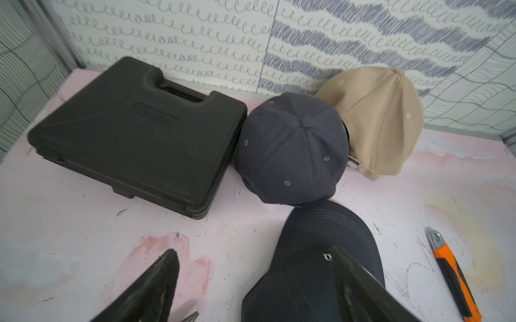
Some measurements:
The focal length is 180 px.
which way vertically in the image should the gripper go to back away from the tan cap at (382, 117), down or up?
(A) up
(B) down

B

If the grey cap at (293, 150) moves right, does it get farther from the gripper?
(A) No
(B) Yes

B

Which side is the grey cap at (293, 150) on compared to the tan cap at (382, 117) in the image, right or left?
(A) right
(B) left

B

Where is the grey cap at (293, 150) vertically in the frame compared to the dark cap at (316, 231), up or down?
(A) up
(B) down

A

Would the gripper be moving away from the dark cap at (316, 231) if it shifted to the right?
(A) Yes
(B) No

B

